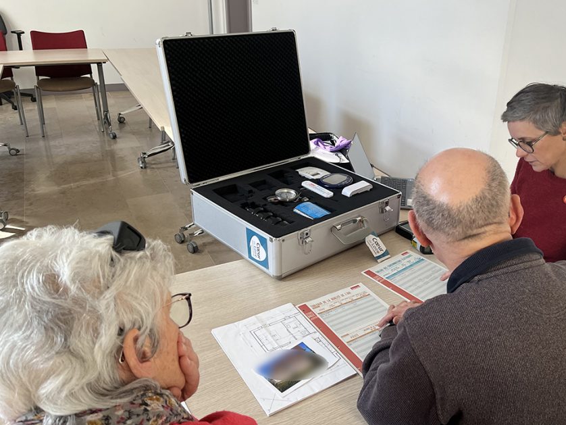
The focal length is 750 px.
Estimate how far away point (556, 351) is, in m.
1.54
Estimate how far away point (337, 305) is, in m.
2.09
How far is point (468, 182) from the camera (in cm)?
166.3
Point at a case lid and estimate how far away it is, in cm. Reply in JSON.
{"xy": [234, 103], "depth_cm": 250.8}
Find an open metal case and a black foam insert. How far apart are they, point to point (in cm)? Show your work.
Open metal case: pixel (258, 151), depth: about 261.9 cm
Black foam insert: pixel (290, 179), depth: about 259.4 cm
Offset in the image plane: about 15.2 cm
Depth offset = 261.9 - 259.4 = 2.5 cm
Total distance = sqrt(offset in the image plane^2 + depth offset^2) = sqrt(15.2^2 + 2.5^2) = 15.4 cm
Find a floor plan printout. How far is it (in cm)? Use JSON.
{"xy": [274, 340], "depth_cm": 194.7}
